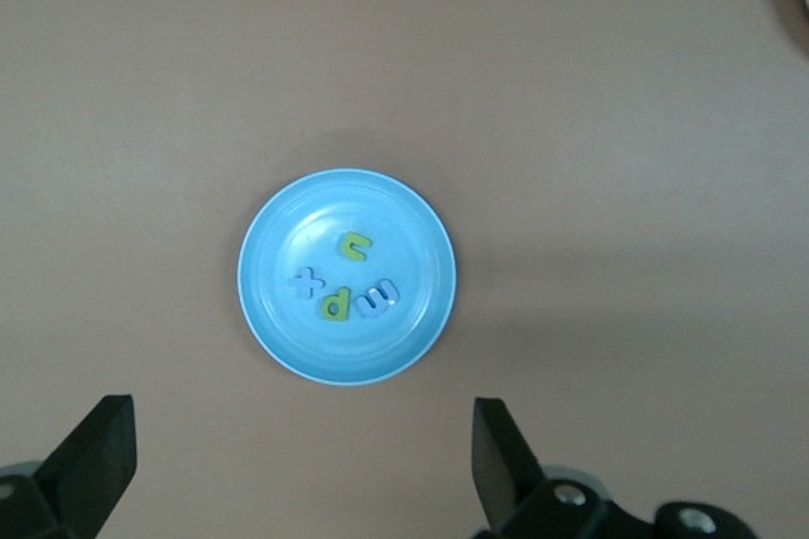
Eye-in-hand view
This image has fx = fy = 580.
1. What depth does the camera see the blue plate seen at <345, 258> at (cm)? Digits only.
54.7
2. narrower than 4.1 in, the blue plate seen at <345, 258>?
No.
